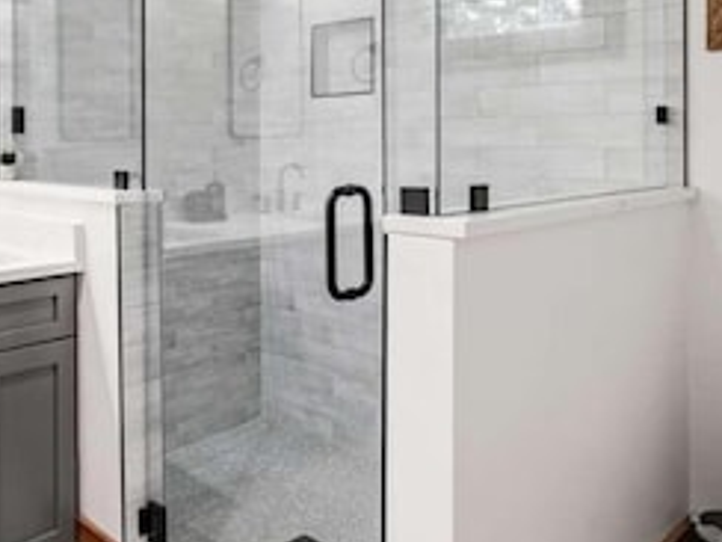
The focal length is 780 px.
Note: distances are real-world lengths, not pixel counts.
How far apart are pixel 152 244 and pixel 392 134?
73cm

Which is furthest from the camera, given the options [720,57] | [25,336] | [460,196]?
[720,57]

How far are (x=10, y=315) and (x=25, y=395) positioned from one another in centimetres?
23

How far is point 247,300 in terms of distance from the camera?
2765mm

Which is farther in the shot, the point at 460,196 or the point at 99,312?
the point at 99,312

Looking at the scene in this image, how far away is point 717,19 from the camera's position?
2.55 metres

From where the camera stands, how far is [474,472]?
163 cm

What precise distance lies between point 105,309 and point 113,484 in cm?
48

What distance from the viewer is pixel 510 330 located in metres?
1.72

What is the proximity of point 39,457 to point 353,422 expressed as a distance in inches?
40.1

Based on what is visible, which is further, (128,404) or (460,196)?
(128,404)

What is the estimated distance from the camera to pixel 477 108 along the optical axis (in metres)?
1.85

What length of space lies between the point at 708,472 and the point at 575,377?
952 millimetres

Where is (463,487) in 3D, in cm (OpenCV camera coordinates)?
(15, 38, 160)

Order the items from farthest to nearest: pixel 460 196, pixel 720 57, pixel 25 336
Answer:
pixel 720 57 > pixel 25 336 > pixel 460 196

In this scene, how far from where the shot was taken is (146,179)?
2207 millimetres

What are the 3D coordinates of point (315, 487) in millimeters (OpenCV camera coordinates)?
(-194, 719, 2861)

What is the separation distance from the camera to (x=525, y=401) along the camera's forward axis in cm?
180

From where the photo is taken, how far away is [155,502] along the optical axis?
2248 mm

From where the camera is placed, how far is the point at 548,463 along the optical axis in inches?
75.7

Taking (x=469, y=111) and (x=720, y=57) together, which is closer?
(x=469, y=111)

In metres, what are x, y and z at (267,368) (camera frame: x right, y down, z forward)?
(-0.37, 0.35, 2.97)

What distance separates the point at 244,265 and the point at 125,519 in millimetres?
932
